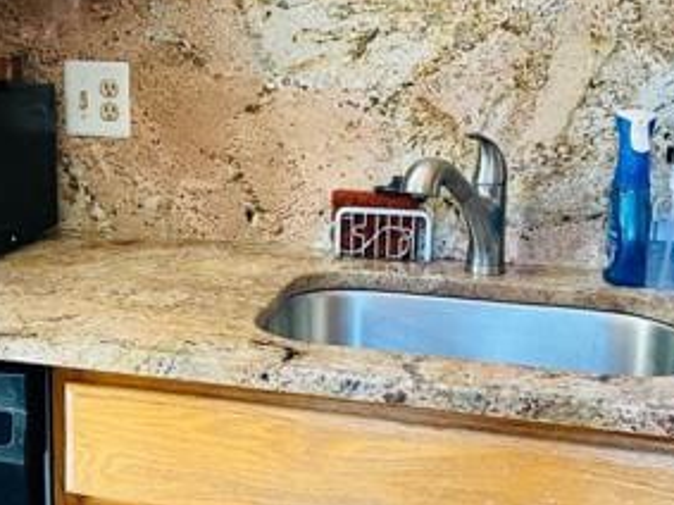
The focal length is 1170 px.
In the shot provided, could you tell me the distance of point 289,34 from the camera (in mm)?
1827

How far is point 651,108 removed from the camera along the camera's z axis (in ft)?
5.70

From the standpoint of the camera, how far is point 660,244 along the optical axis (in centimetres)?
172

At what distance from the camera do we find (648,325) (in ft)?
5.32

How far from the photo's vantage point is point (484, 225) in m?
1.73

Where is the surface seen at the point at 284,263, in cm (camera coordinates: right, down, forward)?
(-8, 2, 180)

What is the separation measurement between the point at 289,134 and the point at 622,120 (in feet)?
1.67

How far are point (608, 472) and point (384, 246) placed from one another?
0.68 m

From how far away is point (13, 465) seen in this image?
1374 millimetres

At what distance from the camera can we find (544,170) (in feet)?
5.86

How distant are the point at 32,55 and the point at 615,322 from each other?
1.02 m

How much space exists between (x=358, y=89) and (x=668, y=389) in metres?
0.77

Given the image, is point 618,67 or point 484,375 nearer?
point 484,375

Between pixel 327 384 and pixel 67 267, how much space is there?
598mm

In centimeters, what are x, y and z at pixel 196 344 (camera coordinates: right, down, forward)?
(-16, 11, 135)

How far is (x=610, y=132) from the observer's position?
176 cm

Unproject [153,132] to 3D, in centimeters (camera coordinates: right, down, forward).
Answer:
(-30, -20, 191)

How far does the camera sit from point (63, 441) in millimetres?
1382

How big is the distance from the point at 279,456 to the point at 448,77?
2.38 ft

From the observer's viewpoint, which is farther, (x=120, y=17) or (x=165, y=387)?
(x=120, y=17)

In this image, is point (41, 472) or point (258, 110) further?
point (258, 110)
